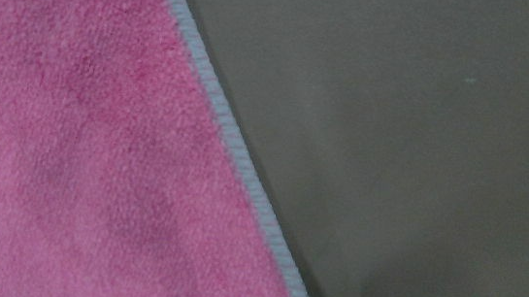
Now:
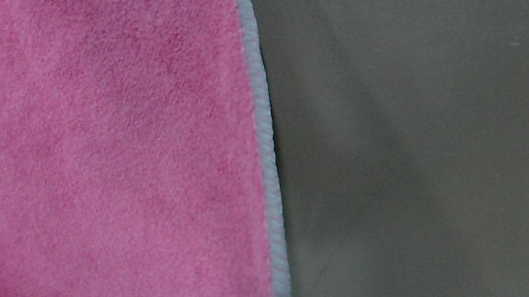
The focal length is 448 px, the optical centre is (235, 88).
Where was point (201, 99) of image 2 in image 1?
[117, 132]
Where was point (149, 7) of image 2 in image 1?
[53, 27]
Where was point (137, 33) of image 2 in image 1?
[41, 58]
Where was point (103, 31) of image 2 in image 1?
[1, 58]
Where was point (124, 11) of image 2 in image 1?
[25, 33]
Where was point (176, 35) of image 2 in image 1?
[85, 59]
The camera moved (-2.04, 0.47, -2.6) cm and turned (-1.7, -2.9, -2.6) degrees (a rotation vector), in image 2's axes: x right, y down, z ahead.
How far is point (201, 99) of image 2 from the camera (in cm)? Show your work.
Match in image 1: (117, 132)
Lens distortion: small
Corrected for the turn = (117, 132) rotated by (1.7, 2.9, 2.6) degrees = (140, 113)
Disparity in x = 140 − 201 = -61 px
Pixels from centre = 140 − 235 = -95 px
Depth = (focal length × move right − pixels from centre × move ahead) / disparity = (448 × (-2.04) − (-95) × (-2.6)) / (-61) = (-913.92 − 247) / (-61) = -1160.92 / (-61) = 19.0 cm
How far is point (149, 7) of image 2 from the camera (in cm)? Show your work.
Match in image 1: (53, 27)
Lens distortion: small
Corrected for the turn = (53, 27) rotated by (1.7, 2.9, 2.6) degrees = (81, 7)
Disparity in x = 81 − 149 = -68 px
Pixels from centre = 81 − 235 = -154 px
Depth = (focal length × move right − pixels from centre × move ahead) / disparity = (448 × (-2.04) − (-154) × (-2.6)) / (-68) = (-913.92 − 400.4) / (-68) = -1314.32 / (-68) = 19.3 cm
